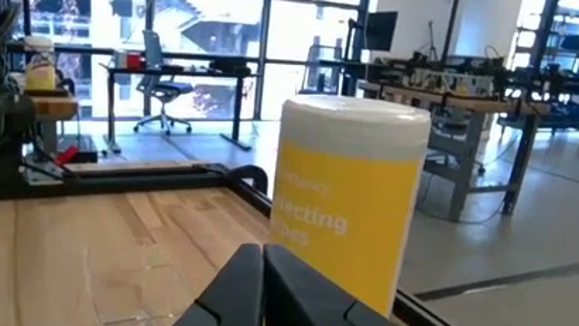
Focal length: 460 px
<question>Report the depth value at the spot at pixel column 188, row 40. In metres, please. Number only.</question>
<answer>4.887</answer>
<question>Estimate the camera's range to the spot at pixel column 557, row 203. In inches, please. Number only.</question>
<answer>156.5</answer>
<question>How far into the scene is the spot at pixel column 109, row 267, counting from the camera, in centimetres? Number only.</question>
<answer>49.0</answer>
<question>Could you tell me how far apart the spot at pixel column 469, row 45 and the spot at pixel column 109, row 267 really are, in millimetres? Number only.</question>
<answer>4470</answer>
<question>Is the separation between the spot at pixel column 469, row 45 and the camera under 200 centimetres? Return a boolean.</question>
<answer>False</answer>
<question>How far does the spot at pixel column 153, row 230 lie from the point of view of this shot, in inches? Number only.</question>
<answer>23.5</answer>
